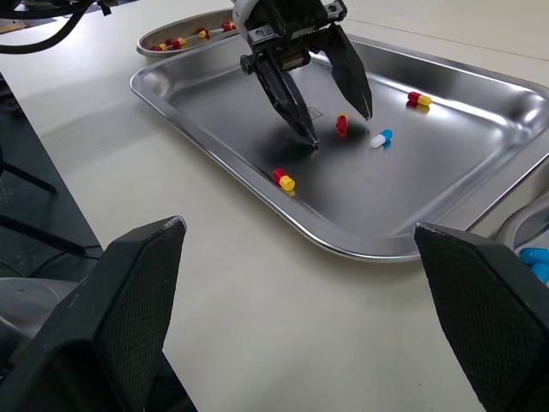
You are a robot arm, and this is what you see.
Looking through the camera, the spot at pixel (320, 48) is about 25.9 centimetres away.
The z-distance from the camera to the spot at pixel (371, 357) is 13.5 centimetres.
The camera is separated from the spot at pixel (214, 118) by 28.9 centimetres.
The camera's distance to the spot at pixel (357, 31) comes out to 41.3 centimetres.
The distance separating the spot at pixel (320, 48) and the spot at pixel (357, 31) is roughly 19.4 centimetres.
The distance from the camera to the spot at pixel (459, 141) is 22.9 centimetres.
